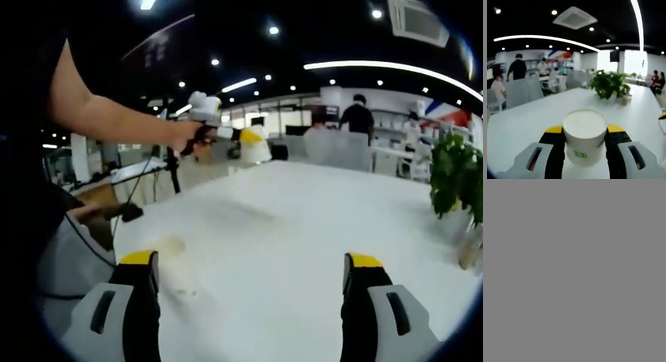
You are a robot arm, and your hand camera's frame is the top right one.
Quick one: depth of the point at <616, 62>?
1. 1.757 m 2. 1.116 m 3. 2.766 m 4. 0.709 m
1
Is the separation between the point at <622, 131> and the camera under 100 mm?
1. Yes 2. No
1
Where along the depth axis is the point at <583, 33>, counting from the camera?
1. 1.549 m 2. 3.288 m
2
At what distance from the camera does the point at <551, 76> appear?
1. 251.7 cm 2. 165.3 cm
1
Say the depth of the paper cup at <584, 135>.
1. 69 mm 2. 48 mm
1
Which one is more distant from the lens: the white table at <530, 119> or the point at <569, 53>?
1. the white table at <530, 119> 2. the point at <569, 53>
2
